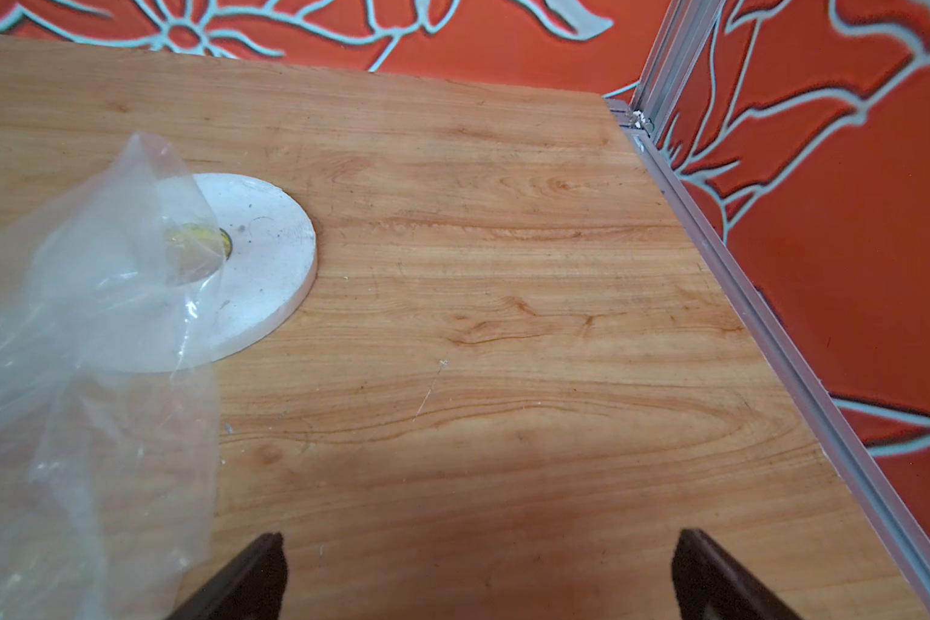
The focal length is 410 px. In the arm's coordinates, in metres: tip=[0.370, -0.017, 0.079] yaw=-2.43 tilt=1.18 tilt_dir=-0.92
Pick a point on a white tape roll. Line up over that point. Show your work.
White tape roll: pixel (252, 262)
Going straight down, the gripper lands at: (455, 602)
Error right in the picture ≈ -0.113 m
Error up in the picture ≈ 0.133 m
Picture right, in the arm's axes = (cos(yaw), sin(yaw)) = (cos(-2.43), sin(-2.43)) = (-0.757, -0.653)
Picture up, in the arm's axes = (-sin(yaw), cos(yaw)) = (0.653, -0.757)
Move = error right * picture right + error up * picture up = -0.113 * (-0.757, -0.653) + 0.133 * (0.653, -0.757) = (0.172, -0.027) m
New position = tip + move = (0.370, -0.017) + (0.172, -0.027) = (0.542, -0.044) m
Length of the move = sqrt(0.172^2 + (-0.027)^2) = 0.174 m
Already lined up (within 0.02 m)? 0.174 >= 0.02, so no
